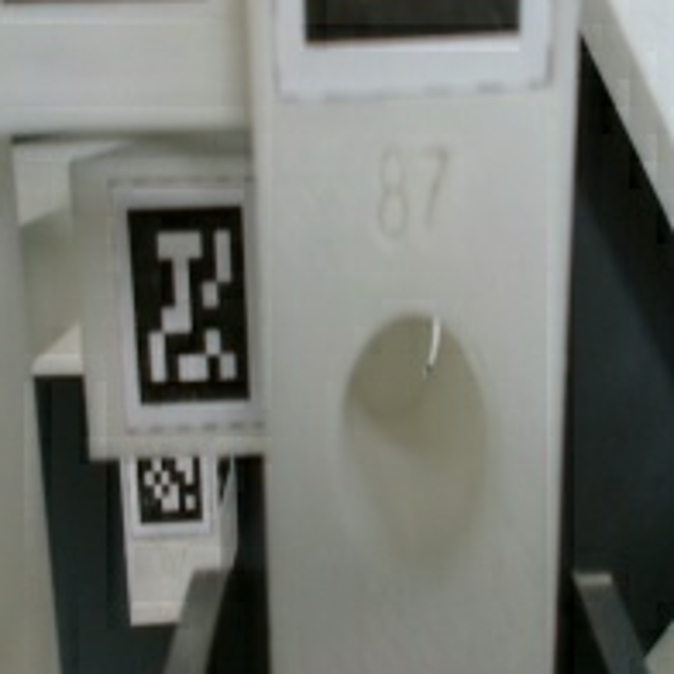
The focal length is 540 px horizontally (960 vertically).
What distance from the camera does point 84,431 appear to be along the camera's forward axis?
0.698 feet

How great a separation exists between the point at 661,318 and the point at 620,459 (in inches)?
1.29

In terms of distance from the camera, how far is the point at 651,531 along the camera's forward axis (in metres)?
0.20

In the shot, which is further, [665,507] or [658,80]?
[665,507]

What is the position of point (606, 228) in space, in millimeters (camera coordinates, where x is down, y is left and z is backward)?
(-22, -96, -190)

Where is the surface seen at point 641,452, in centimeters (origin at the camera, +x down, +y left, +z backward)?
(2.4, -11.4, -20.1)

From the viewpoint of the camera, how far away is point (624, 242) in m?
0.19

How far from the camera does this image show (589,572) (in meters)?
0.21

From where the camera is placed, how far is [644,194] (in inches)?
7.40

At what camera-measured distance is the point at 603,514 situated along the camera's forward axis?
8.07 inches

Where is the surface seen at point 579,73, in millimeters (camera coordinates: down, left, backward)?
(-51, -83, -184)

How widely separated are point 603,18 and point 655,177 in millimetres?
42

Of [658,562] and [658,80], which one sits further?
[658,562]

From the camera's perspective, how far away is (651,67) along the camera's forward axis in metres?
0.15

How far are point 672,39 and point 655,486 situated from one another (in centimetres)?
9.8

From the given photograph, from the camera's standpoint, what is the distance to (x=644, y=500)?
20.3 centimetres

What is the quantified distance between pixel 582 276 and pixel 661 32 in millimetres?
56

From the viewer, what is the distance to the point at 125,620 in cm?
22.2

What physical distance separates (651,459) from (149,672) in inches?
7.94
